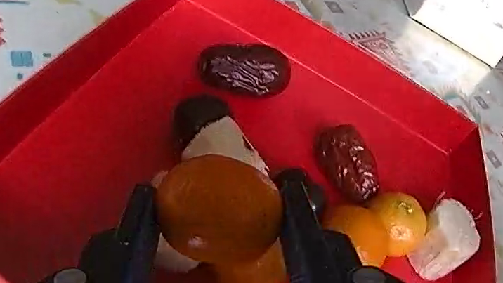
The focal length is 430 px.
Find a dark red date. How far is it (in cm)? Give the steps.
Position in the image: (258, 71)
Edge pixels: (199, 70), (290, 70)
Span in pixels = 290 - 199 = 91 px
Actual span ≈ 5.1 cm
Distance = focal length · actual span / span in pixels = 430 · 5.1 / 91 = 24.1 cm
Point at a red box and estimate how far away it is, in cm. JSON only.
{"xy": [44, 173], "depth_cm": 16.7}
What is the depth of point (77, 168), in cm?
17.5
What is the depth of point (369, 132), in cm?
27.1
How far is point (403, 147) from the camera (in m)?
0.274
